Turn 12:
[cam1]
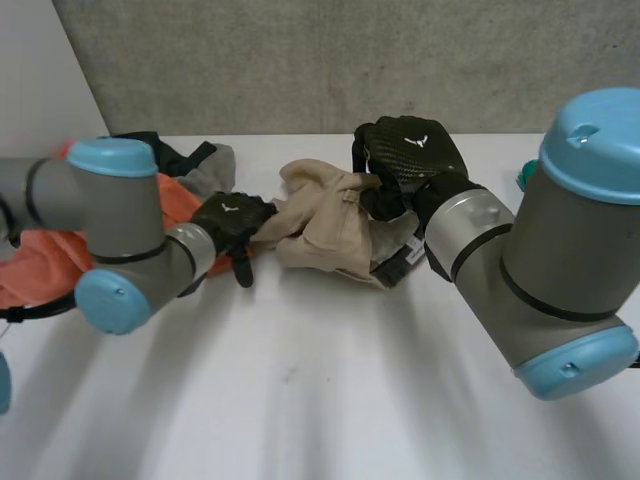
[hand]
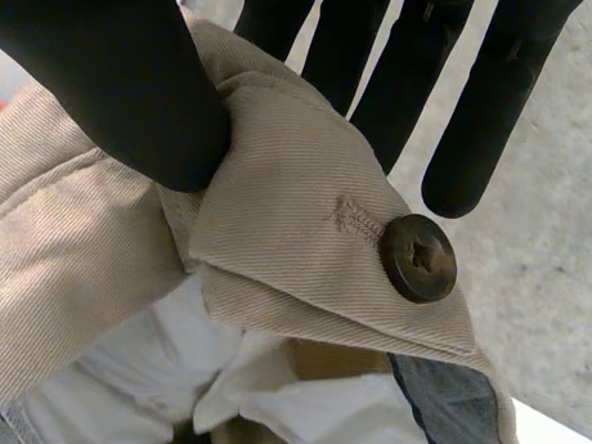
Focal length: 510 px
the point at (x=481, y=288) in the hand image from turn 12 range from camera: 64.2 cm.
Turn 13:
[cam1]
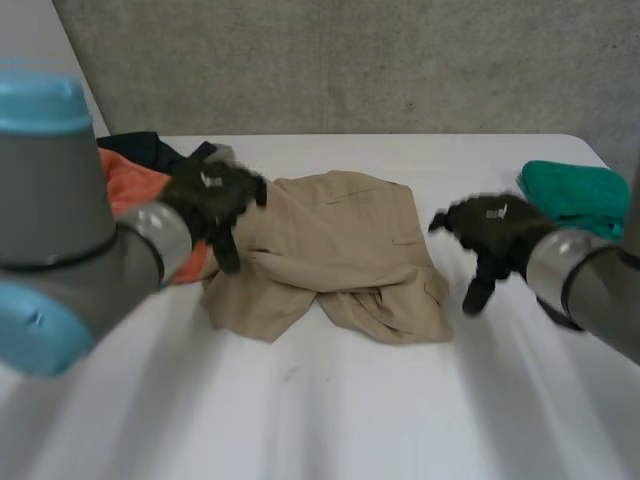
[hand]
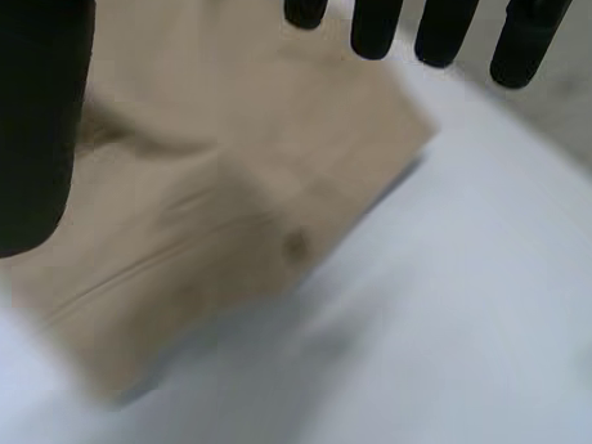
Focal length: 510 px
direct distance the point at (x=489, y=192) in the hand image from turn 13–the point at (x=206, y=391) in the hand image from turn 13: 34.2 cm.
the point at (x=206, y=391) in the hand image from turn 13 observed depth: 23.1 cm.
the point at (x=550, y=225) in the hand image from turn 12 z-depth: 59.9 cm.
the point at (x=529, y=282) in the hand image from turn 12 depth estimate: 61.3 cm.
